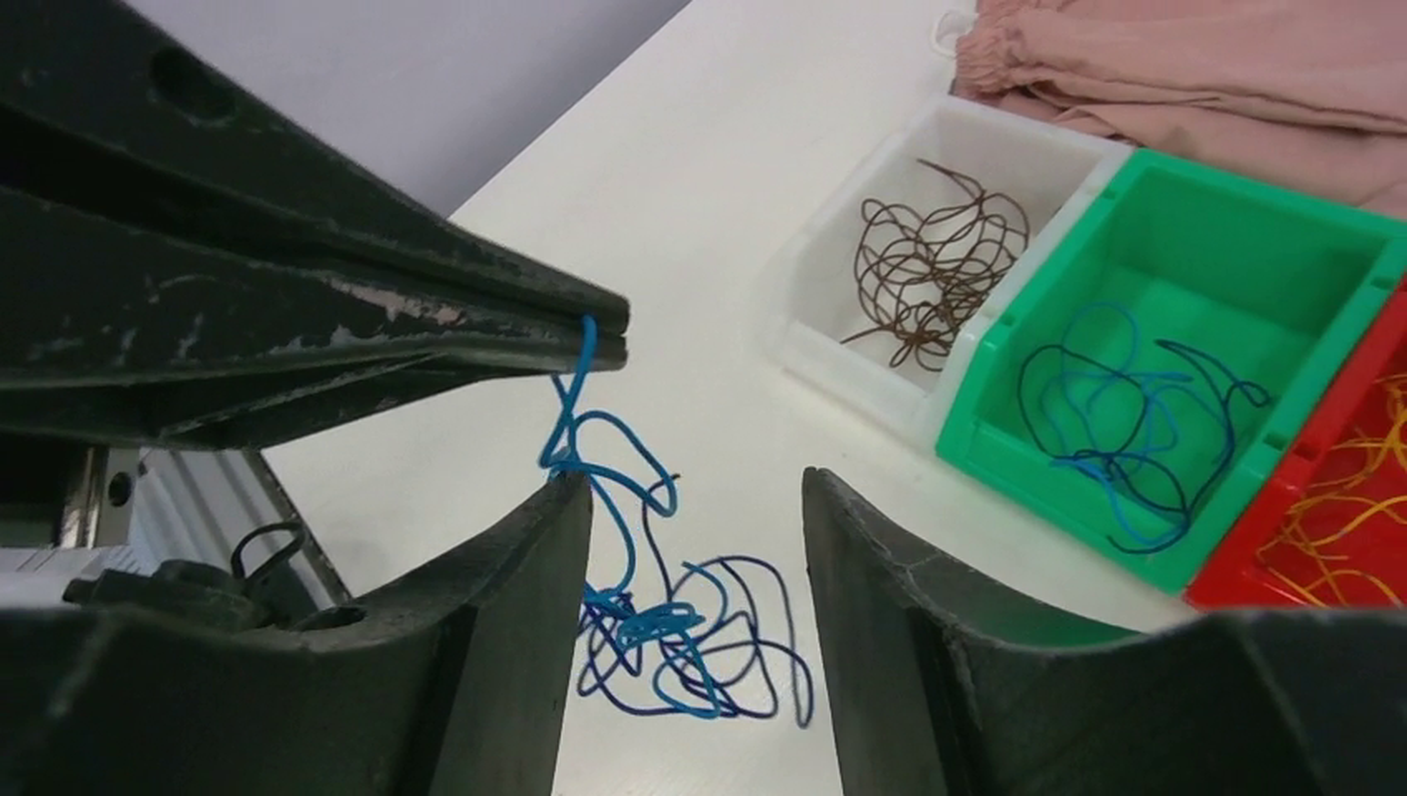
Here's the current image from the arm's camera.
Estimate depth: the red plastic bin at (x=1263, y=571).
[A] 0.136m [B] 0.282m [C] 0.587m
[B]
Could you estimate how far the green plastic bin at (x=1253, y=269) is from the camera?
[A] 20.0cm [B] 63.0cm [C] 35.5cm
[C]
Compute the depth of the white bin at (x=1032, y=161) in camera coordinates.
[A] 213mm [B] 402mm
[B]
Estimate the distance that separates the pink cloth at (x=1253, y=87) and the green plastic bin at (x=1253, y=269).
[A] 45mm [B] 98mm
[B]
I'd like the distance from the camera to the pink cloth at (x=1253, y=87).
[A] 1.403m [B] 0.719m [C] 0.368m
[C]
